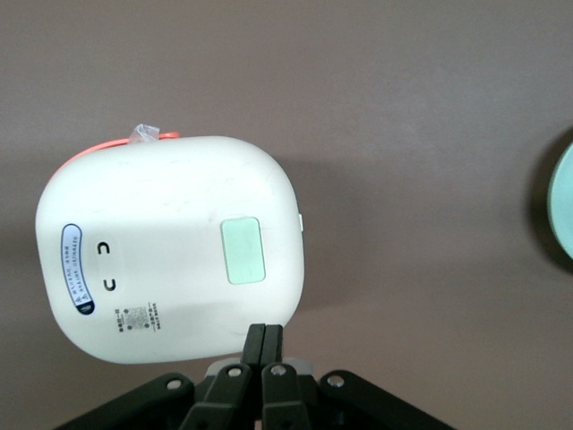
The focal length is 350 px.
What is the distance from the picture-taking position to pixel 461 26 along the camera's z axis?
390mm

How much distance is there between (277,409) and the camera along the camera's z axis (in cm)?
8.5

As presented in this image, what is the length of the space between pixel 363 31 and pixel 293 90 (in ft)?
0.342

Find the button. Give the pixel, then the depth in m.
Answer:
[243, 250], 0.233 m

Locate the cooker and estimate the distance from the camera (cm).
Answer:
(171, 246), 23.2 cm

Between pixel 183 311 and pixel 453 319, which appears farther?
pixel 453 319

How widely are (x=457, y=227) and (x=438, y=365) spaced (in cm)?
17.8

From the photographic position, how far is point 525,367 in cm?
43.5

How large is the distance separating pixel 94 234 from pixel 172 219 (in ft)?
0.179

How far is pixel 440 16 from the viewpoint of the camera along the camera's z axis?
1.275 ft

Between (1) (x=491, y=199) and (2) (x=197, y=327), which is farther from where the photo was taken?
(1) (x=491, y=199)

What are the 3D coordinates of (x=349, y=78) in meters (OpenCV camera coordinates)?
(0.068, -0.159, 0.397)

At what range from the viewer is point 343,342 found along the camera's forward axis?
43.2cm

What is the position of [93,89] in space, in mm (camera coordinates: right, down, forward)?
(-230, -148, 400)

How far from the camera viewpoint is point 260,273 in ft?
0.774

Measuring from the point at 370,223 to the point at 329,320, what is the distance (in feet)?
0.429

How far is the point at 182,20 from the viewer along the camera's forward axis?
15.38 inches

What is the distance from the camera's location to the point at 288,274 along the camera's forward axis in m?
0.242

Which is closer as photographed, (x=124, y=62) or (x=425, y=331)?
(x=124, y=62)
